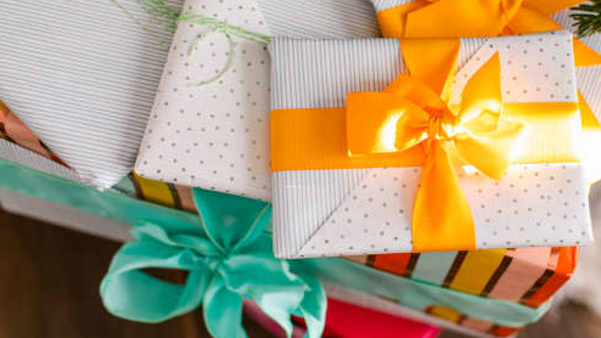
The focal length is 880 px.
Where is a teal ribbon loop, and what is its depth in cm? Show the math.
Position in the image: (215, 276)
Endpoints: (121, 249), (325, 308)
Apparent size = √((325 − 121)² + (308 − 249)²) = 212 px
Physical size ≈ 14.2 cm
Depth = focal length × physical size / apparent size = 880 × 14.2 / 212 = 58.9 cm
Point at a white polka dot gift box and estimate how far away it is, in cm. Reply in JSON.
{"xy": [504, 7], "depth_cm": 54.4}
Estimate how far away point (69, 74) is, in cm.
52.1
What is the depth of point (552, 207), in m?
0.515
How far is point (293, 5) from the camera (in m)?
0.548
